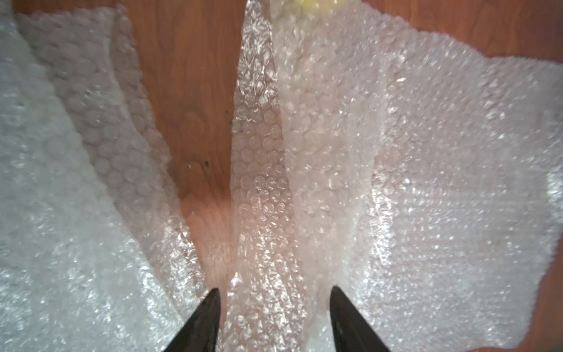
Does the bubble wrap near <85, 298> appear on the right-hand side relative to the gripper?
No
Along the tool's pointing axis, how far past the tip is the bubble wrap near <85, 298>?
Around 2.4 centimetres to go.
